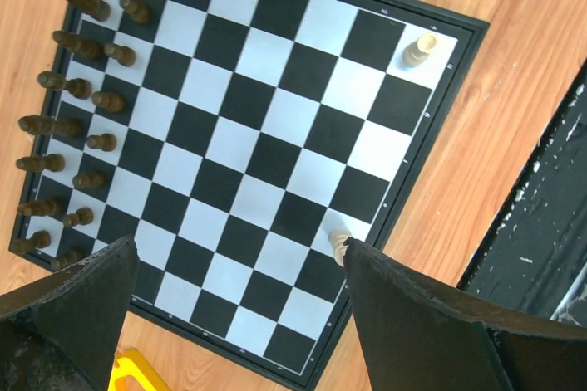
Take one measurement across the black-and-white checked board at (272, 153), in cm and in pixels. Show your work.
True size ≈ 31.1 cm
Edges: (59, 53), (398, 212)
Size in pixels = √((398 - 59)² + (212 - 53)²) = 374 px
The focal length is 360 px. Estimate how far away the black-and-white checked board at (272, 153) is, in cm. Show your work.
Depth = focal length · true size / size in pixels = 360 · 31.1 / 374 = 29.9 cm
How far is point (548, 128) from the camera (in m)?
0.261
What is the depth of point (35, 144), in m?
0.327
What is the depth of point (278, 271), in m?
0.295
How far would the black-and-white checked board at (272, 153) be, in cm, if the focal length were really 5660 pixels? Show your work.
Depth = focal length · true size / size in pixels = 5660 · 31.1 / 374 = 470.7 cm
